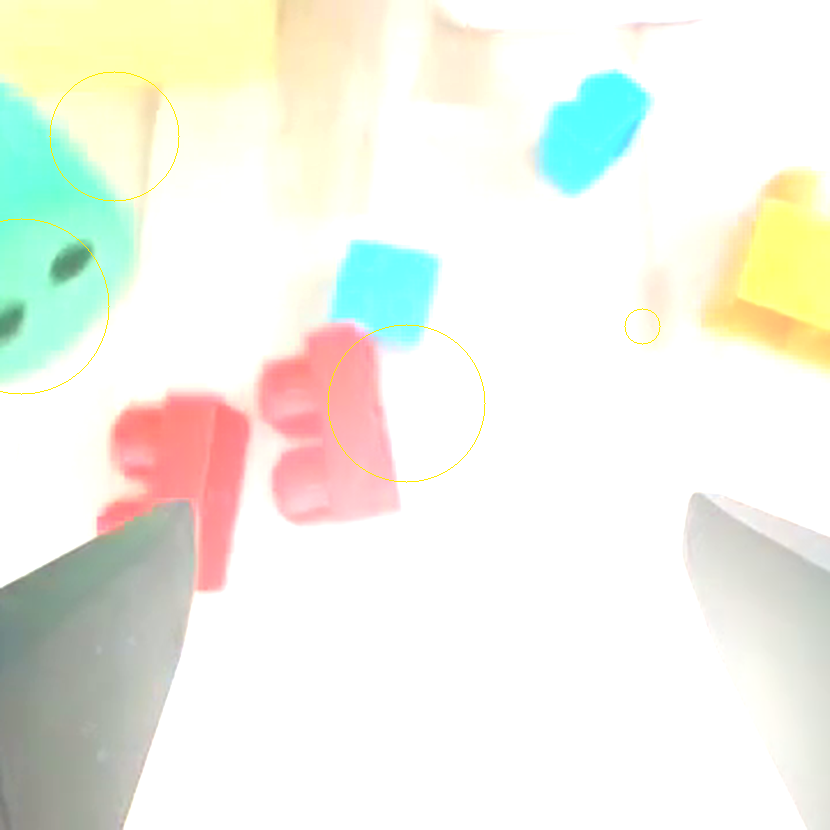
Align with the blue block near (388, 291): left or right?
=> left
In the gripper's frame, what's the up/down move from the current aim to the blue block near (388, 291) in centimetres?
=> 0.4 cm up
